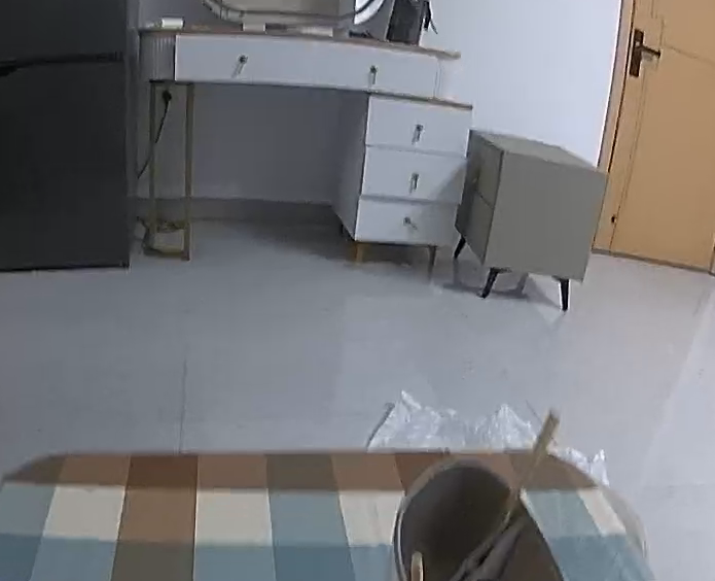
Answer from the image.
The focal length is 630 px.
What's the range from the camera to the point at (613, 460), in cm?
Approx. 127.1 centimetres.
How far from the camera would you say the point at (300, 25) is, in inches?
Approx. 82.1 inches.
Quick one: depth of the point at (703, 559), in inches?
Approx. 39.9 inches.
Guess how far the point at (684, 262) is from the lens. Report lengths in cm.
Approx. 293.5 centimetres.
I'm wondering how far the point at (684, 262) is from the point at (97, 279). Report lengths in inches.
Approx. 106.4 inches.
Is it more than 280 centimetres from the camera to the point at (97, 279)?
Nope.
